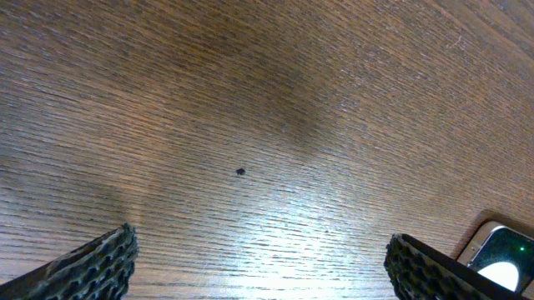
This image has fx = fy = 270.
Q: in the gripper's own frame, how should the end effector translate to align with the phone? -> Right 5.7 inches and down 2.4 inches.
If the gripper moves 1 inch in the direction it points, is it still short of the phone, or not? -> Yes.
